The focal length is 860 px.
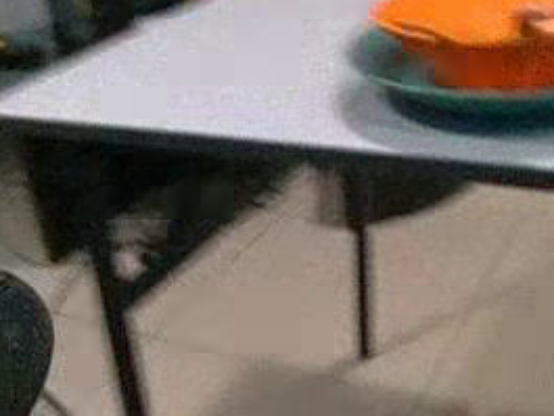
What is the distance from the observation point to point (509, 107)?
51.6 cm

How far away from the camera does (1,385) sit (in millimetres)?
82

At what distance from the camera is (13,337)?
3.52 inches

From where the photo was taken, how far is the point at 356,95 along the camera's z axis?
1.989ft

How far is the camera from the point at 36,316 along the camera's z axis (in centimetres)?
10.0

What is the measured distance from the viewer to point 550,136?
508 millimetres

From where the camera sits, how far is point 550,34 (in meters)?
0.50

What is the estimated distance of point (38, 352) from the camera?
9.8 cm

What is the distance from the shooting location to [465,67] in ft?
1.74
